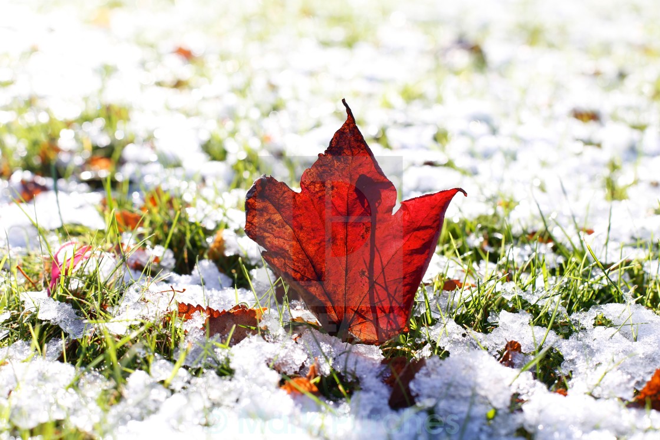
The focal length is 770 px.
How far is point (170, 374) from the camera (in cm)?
29.8
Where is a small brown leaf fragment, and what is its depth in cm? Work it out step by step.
Pixel: (226, 320)
Edge pixels: (179, 312), (258, 325)
Span in pixels = √((258 - 179)² + (325 - 312)²) = 80 px
Physical span ≈ 3.4 cm
Depth = focal length × physical span / span in pixels = 770 × 3.4 / 80 = 32.7 cm
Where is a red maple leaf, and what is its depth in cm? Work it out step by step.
Pixel: (347, 238)
Edge pixels: (304, 171), (405, 330)
Span in pixels = √((405 - 304)² + (330 - 171)²) = 188 px
Physical span ≈ 7.4 cm
Depth = focal length × physical span / span in pixels = 770 × 7.4 / 188 = 30.3 cm
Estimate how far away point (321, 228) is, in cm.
30.5
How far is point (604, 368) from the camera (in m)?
0.308
